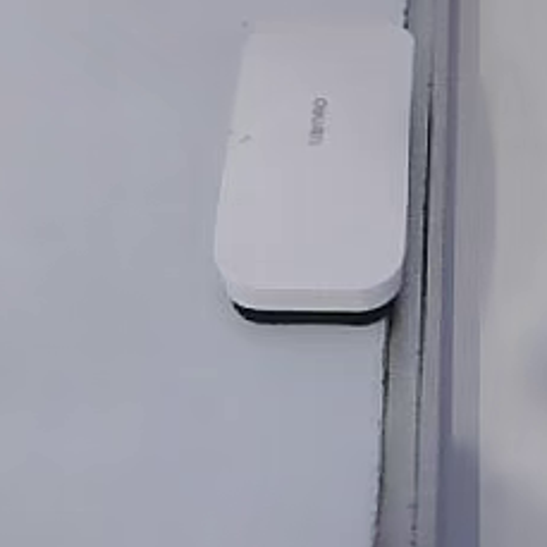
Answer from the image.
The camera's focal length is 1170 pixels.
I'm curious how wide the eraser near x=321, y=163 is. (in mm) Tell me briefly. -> 62 millimetres or so.
